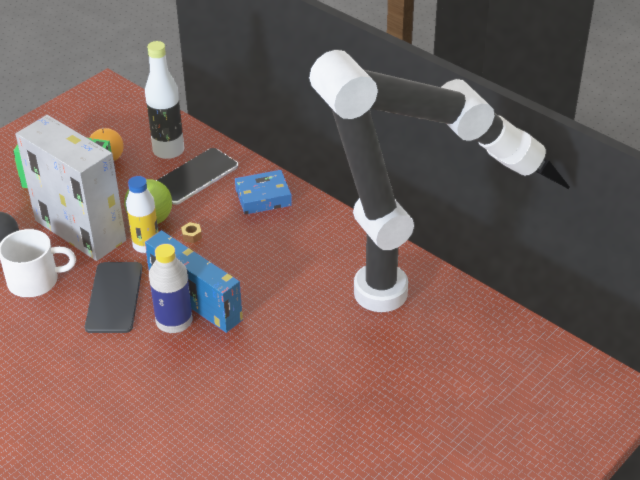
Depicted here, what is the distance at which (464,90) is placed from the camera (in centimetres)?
184.1

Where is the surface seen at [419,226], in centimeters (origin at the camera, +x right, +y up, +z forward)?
(19.8, 2.7, 237.5)

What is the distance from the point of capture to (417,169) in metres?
2.29

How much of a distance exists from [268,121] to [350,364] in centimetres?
83.2

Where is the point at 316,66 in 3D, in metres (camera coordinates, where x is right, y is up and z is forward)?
(-0.005, 0.239, 1.644)

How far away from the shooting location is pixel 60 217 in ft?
6.69

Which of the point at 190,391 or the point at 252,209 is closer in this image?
the point at 190,391

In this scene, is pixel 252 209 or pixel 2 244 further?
pixel 252 209

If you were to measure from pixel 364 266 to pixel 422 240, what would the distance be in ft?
1.45

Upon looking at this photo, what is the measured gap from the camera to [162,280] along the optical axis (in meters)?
1.84

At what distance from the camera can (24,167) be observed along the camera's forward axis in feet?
6.66

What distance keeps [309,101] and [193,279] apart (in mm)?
645

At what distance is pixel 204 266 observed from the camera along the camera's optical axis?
6.219 ft

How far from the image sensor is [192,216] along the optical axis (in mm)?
2121

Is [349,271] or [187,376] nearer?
[187,376]

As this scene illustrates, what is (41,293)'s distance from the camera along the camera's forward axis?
197.8 cm

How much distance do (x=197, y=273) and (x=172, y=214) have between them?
10.63 inches
